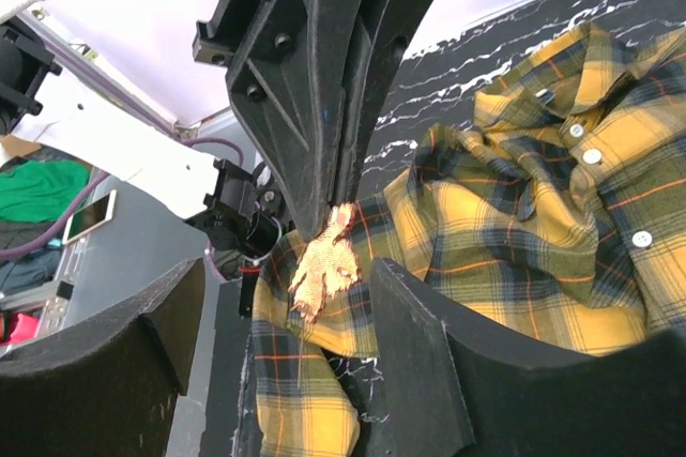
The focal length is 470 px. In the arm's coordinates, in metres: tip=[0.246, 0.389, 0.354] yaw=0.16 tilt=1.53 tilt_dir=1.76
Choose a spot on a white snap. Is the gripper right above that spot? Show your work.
White snap: at (643, 240)
Where the gripper would land: (313, 293)
Gap right in the picture: about 0.150 m
Gap up in the picture: about 0.111 m
Picture right, in the arm's axes = (cos(yaw), sin(yaw)) = (cos(0.16), sin(0.16)) = (0.987, 0.159)
Picture up, in the arm's axes = (-sin(yaw), cos(yaw)) = (-0.159, 0.987)
Move = gap right * picture right + gap up * picture up = 0.150 * (0.987, 0.159) + 0.111 * (-0.159, 0.987) = (0.130, 0.133) m
Goal = tip + move = (0.246, 0.389) + (0.130, 0.133) = (0.376, 0.522) m
Distance to move = sqrt(0.130^2 + 0.133^2) = 0.186 m
Lined up (within 0.02 m)? 0.186 >= 0.02, so no
